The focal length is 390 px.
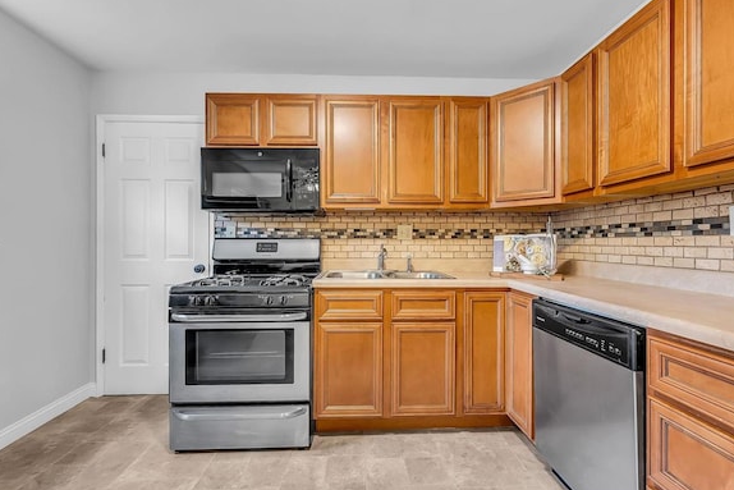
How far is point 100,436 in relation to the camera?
2.27 m

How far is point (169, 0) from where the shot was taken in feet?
6.91

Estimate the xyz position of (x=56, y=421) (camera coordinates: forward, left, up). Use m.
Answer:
(2.47, 2.00, -1.14)

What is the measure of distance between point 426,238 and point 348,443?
1517 millimetres

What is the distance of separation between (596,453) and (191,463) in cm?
190

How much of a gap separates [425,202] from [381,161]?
40 cm

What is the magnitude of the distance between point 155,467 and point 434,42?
2.90 m

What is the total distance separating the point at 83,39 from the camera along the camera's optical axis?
2510mm

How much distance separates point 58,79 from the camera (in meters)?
2.64

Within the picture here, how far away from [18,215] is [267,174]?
146 cm

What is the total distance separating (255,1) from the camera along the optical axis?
2.11m

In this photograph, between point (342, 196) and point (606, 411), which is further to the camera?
point (342, 196)

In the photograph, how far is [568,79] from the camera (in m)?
2.24

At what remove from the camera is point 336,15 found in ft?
7.31

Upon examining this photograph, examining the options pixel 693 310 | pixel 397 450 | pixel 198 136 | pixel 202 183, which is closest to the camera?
pixel 693 310

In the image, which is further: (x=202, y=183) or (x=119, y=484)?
(x=202, y=183)

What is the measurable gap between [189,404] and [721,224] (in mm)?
2705

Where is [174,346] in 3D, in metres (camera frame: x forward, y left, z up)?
(2.14, 1.06, -0.56)

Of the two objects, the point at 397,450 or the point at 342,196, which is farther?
the point at 342,196

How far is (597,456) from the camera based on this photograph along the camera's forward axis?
1.48m

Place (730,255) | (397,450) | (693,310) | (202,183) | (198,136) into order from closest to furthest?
(693,310) → (730,255) → (397,450) → (202,183) → (198,136)

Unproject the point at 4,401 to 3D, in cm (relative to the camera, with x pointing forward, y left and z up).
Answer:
(217, 205, -88)

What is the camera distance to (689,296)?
1.66 metres
